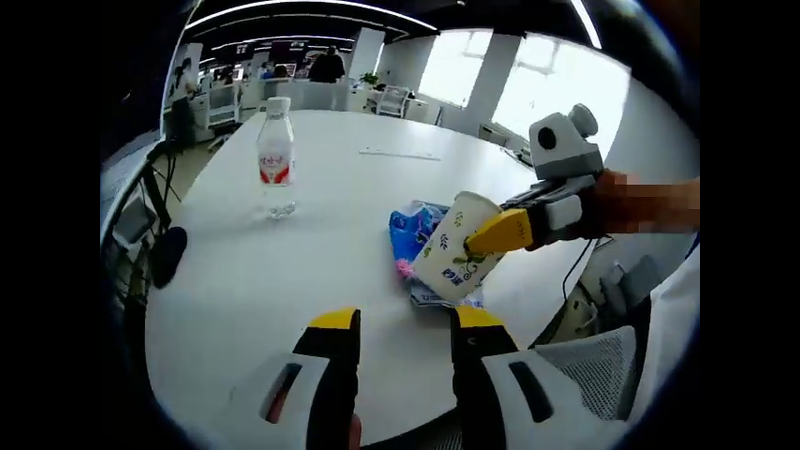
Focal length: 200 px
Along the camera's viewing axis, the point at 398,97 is two thousand nine hundred two millimetres out.
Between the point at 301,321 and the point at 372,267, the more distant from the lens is the point at 372,267.
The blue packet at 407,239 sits two hundred seventy-eight millimetres from the camera.
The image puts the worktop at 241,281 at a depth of one hundred sixty-four millimetres.
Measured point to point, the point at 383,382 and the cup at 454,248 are one hundred forty-three millimetres apart.
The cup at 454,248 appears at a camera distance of one hundred thirty-eight millimetres.
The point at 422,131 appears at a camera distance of nine hundred forty-seven millimetres.
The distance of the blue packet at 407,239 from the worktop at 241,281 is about two hundred thirty-one millimetres.
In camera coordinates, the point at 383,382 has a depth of one hundred forty-one millimetres.
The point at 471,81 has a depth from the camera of two thousand six hundred seventy-two millimetres.
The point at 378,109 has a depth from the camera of two thousand nine hundred eleven millimetres.
